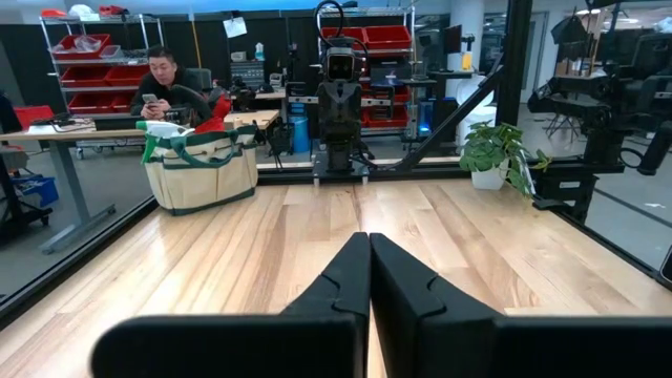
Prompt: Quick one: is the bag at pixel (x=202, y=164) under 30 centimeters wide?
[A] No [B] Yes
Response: B

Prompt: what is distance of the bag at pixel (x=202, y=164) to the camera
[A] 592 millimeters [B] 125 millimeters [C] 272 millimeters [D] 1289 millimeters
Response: A

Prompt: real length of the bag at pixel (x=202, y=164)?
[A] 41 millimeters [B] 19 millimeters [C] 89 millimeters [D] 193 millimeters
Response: D

